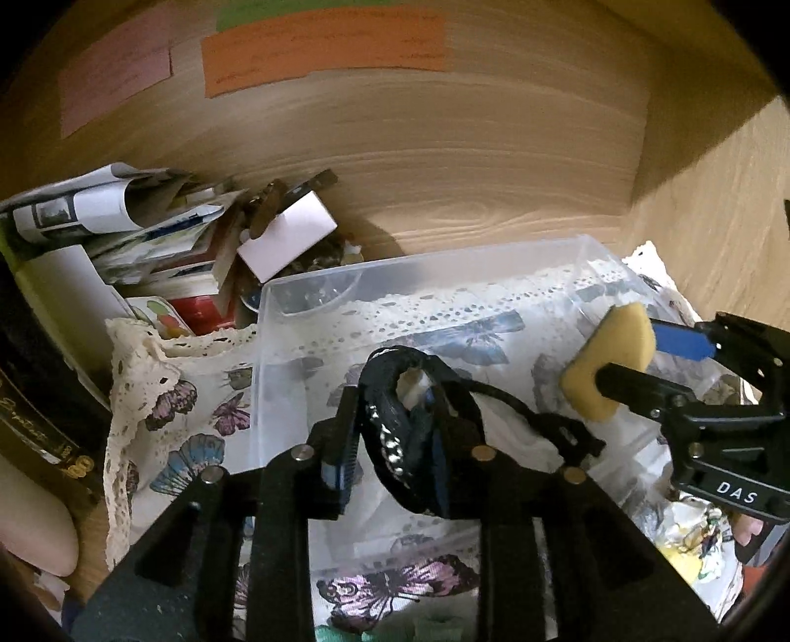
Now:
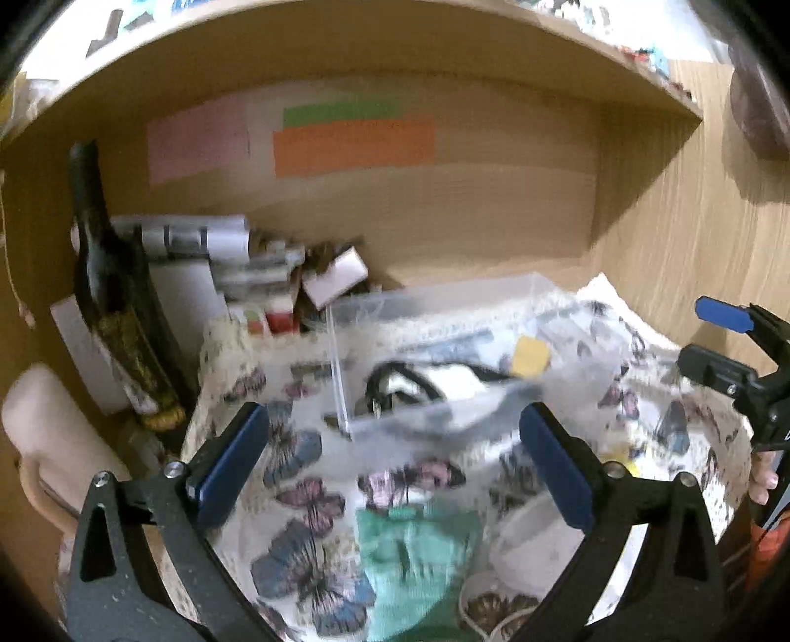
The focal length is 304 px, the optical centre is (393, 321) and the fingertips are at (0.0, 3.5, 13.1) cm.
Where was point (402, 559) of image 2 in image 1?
out of view
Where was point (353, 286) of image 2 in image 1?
[316, 246]
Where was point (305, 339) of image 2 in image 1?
[244, 334]
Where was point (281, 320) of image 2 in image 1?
[205, 309]
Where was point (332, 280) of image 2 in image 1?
[281, 241]
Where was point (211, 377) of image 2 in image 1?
[124, 399]
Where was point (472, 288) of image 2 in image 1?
[497, 251]
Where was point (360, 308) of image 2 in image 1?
[324, 283]
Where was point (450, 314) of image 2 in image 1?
[461, 289]
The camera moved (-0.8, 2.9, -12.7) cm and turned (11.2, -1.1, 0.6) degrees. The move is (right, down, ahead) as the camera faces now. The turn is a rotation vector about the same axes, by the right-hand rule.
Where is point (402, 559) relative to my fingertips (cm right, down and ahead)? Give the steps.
Match in image 1: out of view, so can't triangulate
Depth by eye ≈ 13.5 cm
Right of the camera ≈ 0.5 cm
Down from the camera ≈ 13.7 cm
From the fingertips = (right, down, depth) - fingertips = (0.5, 13.7, 13.5) - (0.0, 3.5, 13.1) = (0.5, 10.2, 0.4) cm
Would closing now pinch that exact spot? no
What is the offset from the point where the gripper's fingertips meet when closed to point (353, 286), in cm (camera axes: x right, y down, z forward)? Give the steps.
Match in image 1: (316, 246)
Lens distortion: too large to triangulate
Depth by eye ≈ 36.1 cm
Right of the camera ≈ -4.7 cm
Down from the camera ≈ -4.3 cm
From the fingertips = (right, down, depth) - fingertips = (-4.7, -4.3, 36.1) - (0.0, 3.5, 13.1) = (-4.7, -7.8, 23.0) cm
Would closing now pinch that exact spot? no
